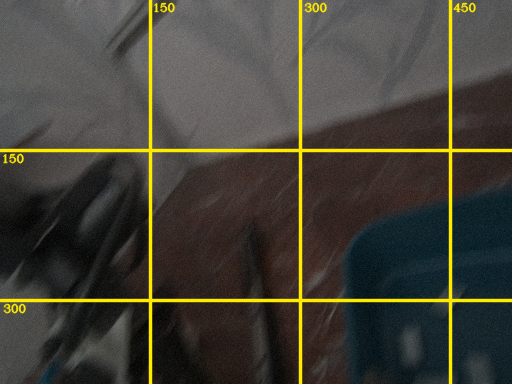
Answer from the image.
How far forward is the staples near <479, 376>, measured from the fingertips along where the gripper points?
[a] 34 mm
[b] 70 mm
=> b
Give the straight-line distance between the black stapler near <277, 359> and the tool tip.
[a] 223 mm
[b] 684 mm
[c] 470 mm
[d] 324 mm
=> a
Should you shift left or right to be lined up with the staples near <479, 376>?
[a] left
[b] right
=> b
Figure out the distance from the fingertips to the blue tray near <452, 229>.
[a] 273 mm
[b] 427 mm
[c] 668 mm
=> a
